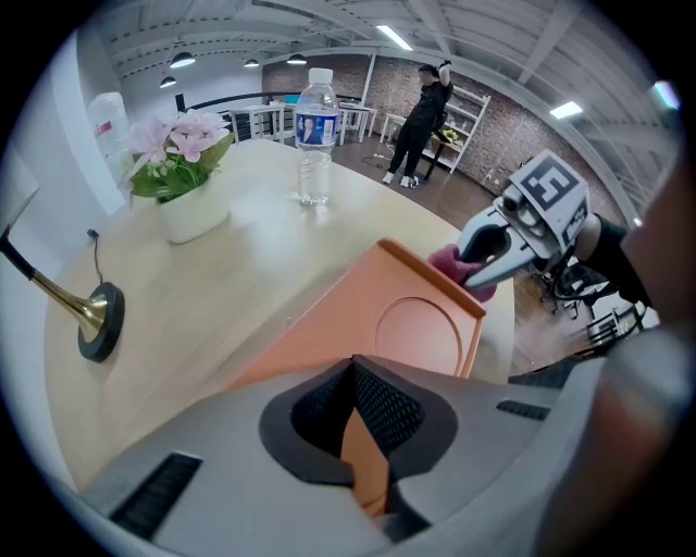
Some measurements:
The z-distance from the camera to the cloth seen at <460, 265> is 179 mm.
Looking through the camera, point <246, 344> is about 158 mm away.
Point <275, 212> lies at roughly 281 mm from the camera.
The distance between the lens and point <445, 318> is 136 mm.
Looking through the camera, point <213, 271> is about 196 mm away.
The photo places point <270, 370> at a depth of 106 mm.
